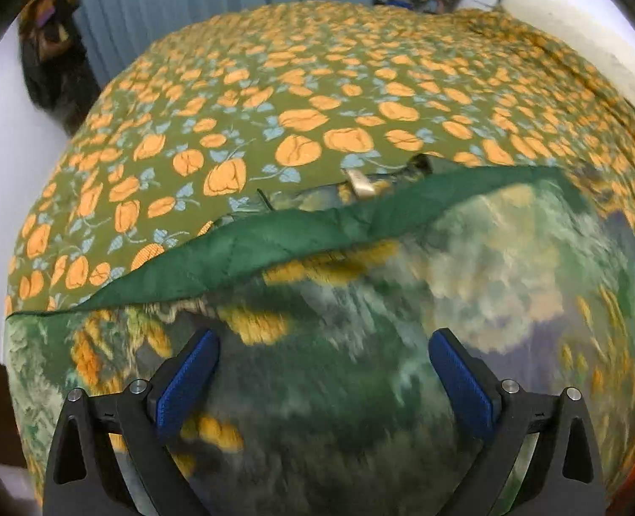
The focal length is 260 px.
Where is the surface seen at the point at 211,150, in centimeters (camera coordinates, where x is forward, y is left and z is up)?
(24.5, 11.4, 11.4)

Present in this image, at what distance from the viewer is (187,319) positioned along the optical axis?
119 millimetres

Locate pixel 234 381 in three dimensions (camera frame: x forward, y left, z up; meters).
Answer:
(0.098, 0.036, -0.053)

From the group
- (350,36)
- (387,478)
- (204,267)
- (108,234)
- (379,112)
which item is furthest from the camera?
(350,36)

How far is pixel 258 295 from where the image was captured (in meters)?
0.123

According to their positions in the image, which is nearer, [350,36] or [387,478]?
[387,478]

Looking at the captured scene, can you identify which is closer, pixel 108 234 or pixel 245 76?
pixel 108 234

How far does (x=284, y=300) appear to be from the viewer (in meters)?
0.120

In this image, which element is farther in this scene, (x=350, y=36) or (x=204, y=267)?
(x=350, y=36)

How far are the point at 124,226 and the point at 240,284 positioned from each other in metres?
0.172

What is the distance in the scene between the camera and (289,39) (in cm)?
45.3

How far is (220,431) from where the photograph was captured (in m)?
0.085

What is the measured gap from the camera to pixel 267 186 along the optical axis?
21.6 cm

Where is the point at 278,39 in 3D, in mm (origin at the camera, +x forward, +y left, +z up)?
(458, 97, 525)

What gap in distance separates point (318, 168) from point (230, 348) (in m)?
0.173

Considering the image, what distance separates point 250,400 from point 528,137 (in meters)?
0.472

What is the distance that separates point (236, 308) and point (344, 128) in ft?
0.727

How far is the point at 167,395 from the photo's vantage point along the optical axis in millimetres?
63

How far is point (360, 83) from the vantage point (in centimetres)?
31.3

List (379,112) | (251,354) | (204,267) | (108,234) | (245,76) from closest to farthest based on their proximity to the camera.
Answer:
(251,354)
(204,267)
(108,234)
(379,112)
(245,76)

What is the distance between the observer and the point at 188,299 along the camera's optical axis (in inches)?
4.92

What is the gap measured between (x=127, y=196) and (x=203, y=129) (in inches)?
4.75

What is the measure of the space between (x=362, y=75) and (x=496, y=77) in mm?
403
